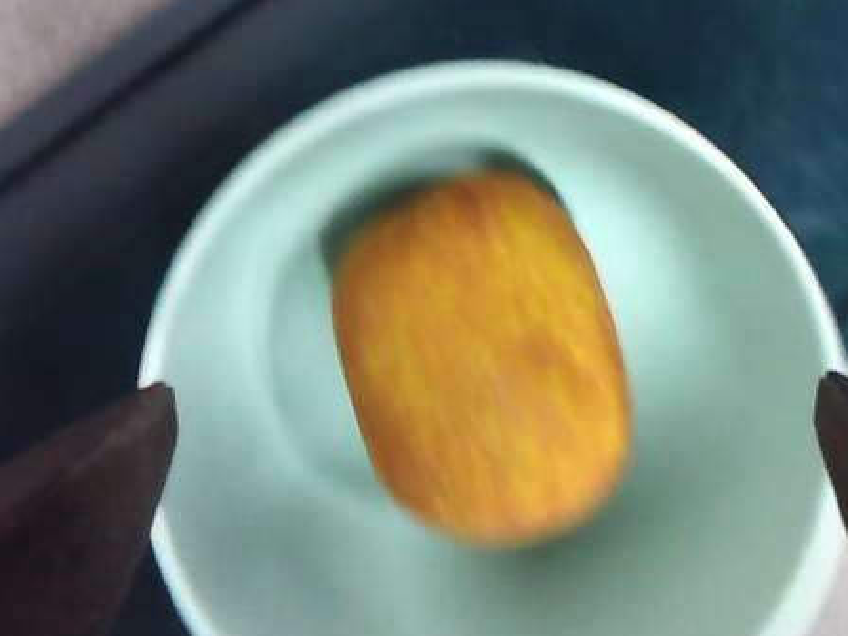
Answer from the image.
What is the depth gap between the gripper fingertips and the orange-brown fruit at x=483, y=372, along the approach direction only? ~3.3 cm.
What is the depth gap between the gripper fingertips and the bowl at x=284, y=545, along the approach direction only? ~3.5 cm.
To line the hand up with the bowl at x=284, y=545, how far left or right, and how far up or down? 4.5 cm left and 5.8 cm down.
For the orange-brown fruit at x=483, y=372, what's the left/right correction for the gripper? 0.4 cm left.
